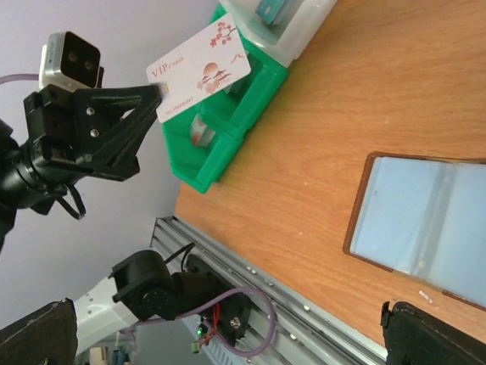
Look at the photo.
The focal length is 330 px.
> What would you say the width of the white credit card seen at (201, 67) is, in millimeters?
~72mm
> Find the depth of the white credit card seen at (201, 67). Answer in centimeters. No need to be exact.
~25cm
